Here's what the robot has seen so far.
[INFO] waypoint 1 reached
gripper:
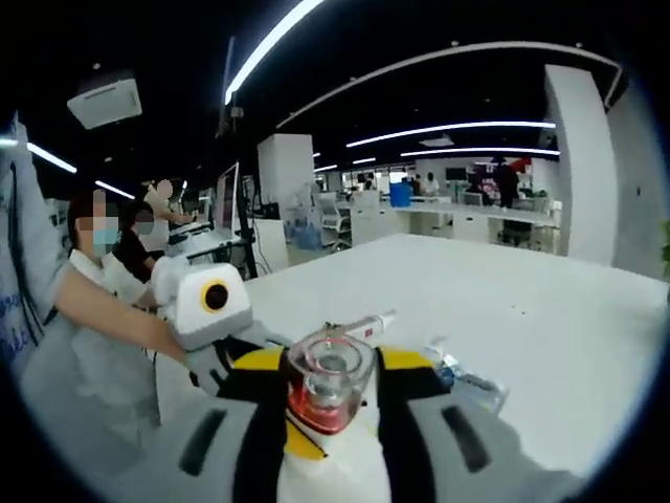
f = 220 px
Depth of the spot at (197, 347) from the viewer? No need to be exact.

Roughly 14 centimeters from the viewpoint.

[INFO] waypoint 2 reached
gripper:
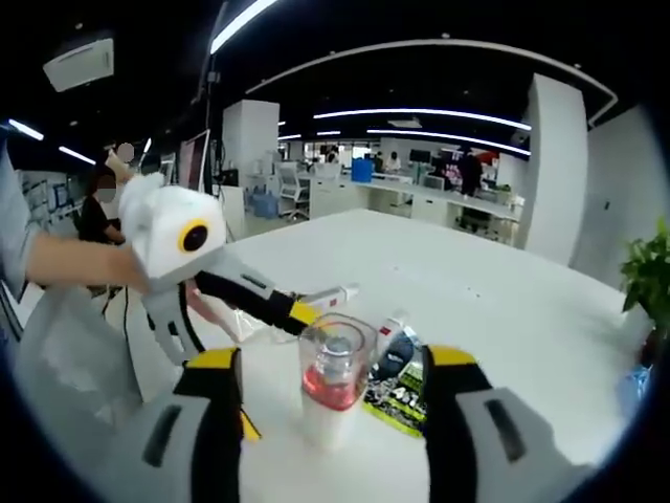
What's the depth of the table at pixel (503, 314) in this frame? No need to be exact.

It's about 35 centimeters away.

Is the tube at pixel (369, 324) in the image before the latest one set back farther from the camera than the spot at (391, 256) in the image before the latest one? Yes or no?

No

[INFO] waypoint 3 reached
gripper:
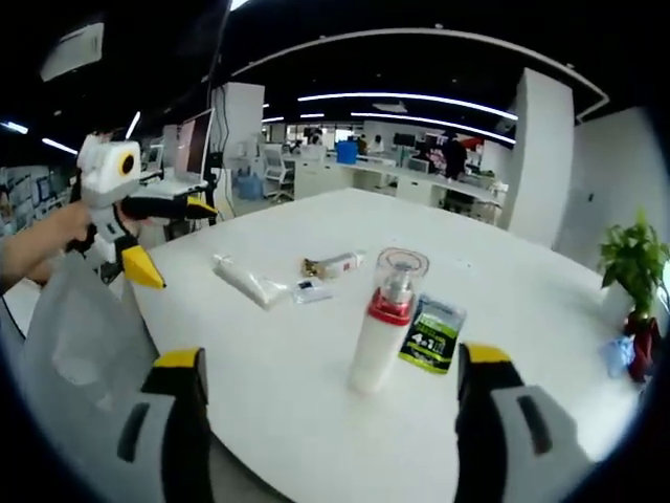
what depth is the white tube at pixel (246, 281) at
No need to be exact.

I'd estimate 36 centimeters.

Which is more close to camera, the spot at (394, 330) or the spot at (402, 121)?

The spot at (394, 330) is nearer the lens.

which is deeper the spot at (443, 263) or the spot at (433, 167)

The more distant is the spot at (433, 167).

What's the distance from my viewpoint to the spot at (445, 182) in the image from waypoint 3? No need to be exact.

About 234 centimeters.

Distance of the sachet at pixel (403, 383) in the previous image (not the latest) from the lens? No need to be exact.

That's 24 centimeters.

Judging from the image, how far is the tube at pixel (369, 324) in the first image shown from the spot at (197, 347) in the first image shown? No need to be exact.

roughly 27 centimeters

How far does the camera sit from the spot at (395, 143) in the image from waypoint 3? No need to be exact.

About 465 centimeters.

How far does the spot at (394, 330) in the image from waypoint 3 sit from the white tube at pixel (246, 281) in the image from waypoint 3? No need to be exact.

My estimate is 28 centimeters.

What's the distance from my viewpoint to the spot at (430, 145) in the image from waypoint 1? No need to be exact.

Approximately 447 centimeters.

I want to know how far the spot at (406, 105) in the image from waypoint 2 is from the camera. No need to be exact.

Its depth is about 377 centimeters.

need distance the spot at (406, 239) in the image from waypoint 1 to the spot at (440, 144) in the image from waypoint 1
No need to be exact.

Approximately 471 centimeters.

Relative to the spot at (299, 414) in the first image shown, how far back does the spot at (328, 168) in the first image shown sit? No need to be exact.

Roughly 528 centimeters farther from the camera.

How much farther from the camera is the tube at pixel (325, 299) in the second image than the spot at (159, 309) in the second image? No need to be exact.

by 26 centimeters

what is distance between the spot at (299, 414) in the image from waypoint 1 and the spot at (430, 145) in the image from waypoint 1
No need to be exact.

approx 562 centimeters

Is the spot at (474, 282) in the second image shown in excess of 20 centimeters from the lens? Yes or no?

Yes

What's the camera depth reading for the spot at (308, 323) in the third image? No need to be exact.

It's about 31 centimeters away.

